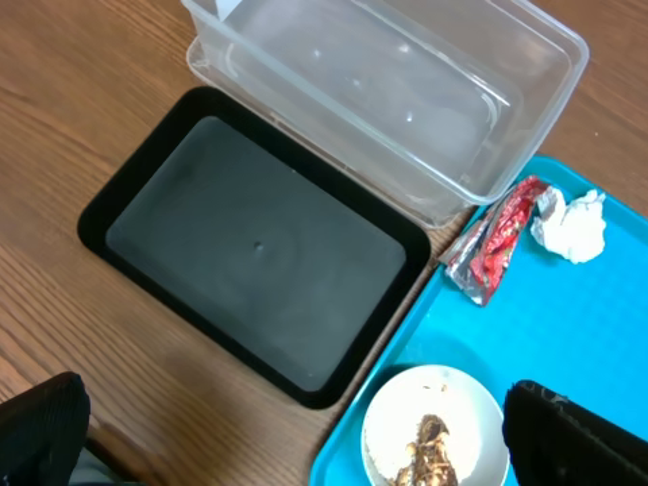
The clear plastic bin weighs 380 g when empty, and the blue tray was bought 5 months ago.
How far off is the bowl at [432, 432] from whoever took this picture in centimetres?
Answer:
37.8
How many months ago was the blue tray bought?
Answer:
The blue tray was bought 5 months ago.
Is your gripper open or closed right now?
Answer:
It's open.
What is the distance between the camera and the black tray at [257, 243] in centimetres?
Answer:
41.2
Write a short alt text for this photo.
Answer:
A wooden table seen from above holds a clear plastic bin, a black container and a blue tray with wrappers and a messy white bowl.
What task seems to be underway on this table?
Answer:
It looks like used tableware and rubbish are being cleared and sorted into containers.
